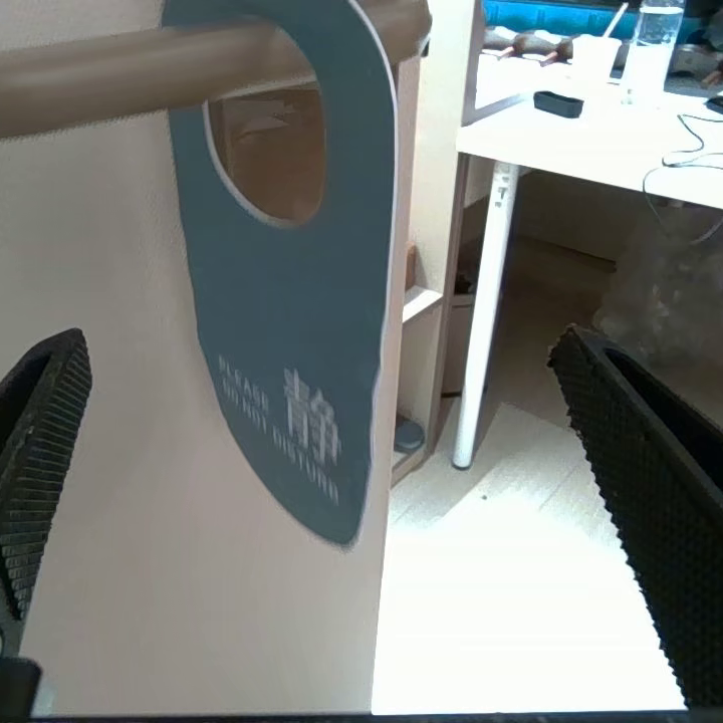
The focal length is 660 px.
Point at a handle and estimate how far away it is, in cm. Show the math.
Location: (56, 84)
Opposite edges: (81, 40), (89, 123)
Size in the image = √((89 − 81)² + (123 − 40)²) = 83 px
Actual size ≈ 1.7 cm
Depth = focal length × actual size ÷ size in the image = 660 × 1.7 ÷ 83 = 13.5 cm
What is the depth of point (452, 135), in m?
1.041
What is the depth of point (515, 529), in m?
1.304
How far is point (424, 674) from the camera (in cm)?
108.4
